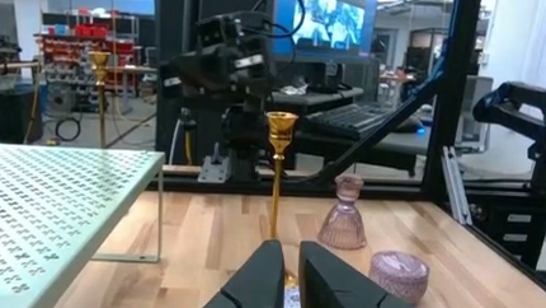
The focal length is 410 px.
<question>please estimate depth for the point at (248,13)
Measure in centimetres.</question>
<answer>55.1 centimetres</answer>
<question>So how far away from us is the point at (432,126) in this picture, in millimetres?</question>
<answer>694 millimetres</answer>
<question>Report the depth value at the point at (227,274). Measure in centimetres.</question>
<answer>41.1 centimetres</answer>
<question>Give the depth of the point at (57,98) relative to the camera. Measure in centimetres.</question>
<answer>361.7 centimetres</answer>
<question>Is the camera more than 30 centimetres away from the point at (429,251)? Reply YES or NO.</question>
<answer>YES</answer>
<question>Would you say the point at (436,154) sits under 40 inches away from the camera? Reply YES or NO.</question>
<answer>YES</answer>
